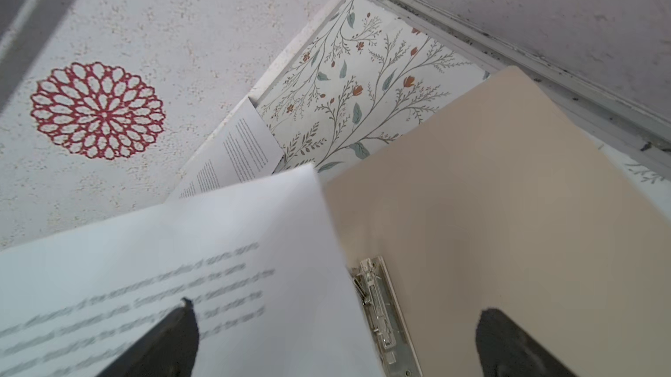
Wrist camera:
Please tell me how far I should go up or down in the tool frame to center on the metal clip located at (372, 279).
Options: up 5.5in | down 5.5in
down 5.5in
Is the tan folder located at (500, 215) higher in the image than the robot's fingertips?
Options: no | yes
yes
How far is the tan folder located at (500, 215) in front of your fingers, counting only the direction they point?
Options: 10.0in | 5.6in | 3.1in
5.6in
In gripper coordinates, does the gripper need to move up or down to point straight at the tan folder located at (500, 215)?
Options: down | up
down
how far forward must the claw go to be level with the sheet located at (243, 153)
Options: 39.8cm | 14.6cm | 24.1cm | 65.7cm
39.8cm
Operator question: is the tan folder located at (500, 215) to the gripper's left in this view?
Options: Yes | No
No
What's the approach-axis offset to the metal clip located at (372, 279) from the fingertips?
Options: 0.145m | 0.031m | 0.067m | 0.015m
0.145m
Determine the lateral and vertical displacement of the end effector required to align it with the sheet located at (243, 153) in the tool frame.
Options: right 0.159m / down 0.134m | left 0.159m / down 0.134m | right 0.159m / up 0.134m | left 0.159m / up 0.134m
left 0.159m / down 0.134m
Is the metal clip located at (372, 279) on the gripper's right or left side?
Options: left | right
right
